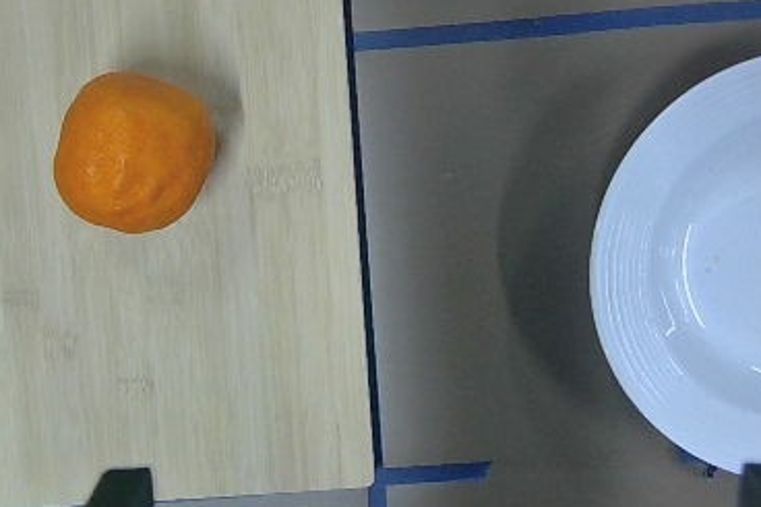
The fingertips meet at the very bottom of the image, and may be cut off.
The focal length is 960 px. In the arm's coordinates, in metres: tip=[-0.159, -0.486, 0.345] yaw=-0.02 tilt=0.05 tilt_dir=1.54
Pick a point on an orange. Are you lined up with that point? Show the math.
Orange: pixel (135, 154)
Spot straight below the gripper: (391, 212)
Offset right in the image ≈ -0.115 m
Offset up in the image ≈ 0.040 m
Image right, in the arm's axes = (cos(yaw), sin(yaw)) = (cos(-0.02), sin(-0.02)) = (1.000, -0.020)
Image up, in the arm's axes = (-sin(yaw), cos(yaw)) = (0.020, 1.000)
Move = offset right × image right + offset up × image up = -0.115 × (1.000, -0.020) + 0.040 × (0.020, 1.000) = (-0.114, 0.042) m
Goal = tip + move = (-0.159, -0.486) + (-0.114, 0.042) = (-0.273, -0.444) m
Distance to move = √((-0.114)² + 0.042²) = 0.121 m
Lined up (within 0.02 m)? 0.121 ≥ 0.02, so no
